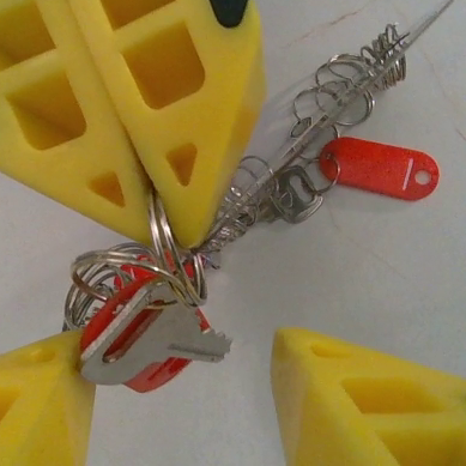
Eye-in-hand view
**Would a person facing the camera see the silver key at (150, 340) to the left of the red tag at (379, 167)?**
no

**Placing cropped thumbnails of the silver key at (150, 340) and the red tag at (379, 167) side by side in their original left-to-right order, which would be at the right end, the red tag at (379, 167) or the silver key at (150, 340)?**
the red tag

